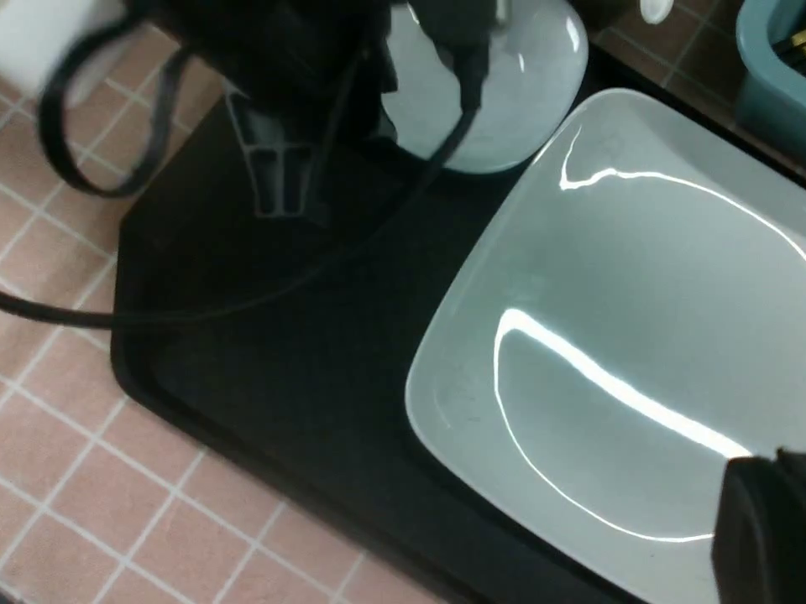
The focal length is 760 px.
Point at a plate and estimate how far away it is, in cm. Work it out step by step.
Position in the image: (673, 335)
Endpoints: (556, 548), (787, 178)
Apparent span = √((787 − 556)² + (548 − 178)²) = 436 px
Physical span ≈ 24.7 cm
Depth = focal length × physical span / apparent span = 760 × 24.7 / 436 = 43.1 cm
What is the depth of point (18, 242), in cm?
39.3
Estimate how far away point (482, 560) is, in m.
0.398
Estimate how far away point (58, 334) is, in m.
0.388
